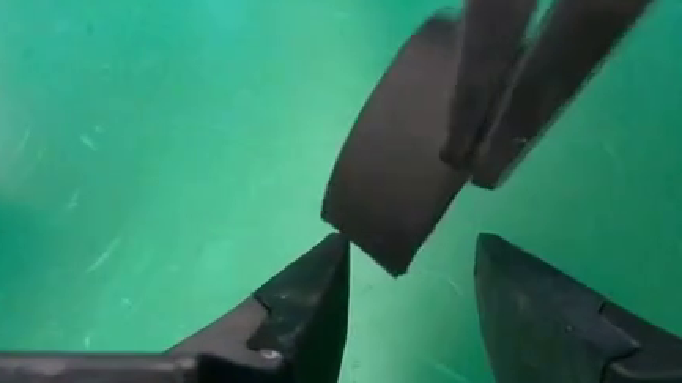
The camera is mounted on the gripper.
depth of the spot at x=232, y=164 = 23.5 cm
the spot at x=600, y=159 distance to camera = 20.1 cm
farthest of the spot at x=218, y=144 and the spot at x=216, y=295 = the spot at x=218, y=144
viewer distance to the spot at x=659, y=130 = 20.5 cm
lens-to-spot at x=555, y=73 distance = 6.2 cm
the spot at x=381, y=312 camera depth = 17.9 cm
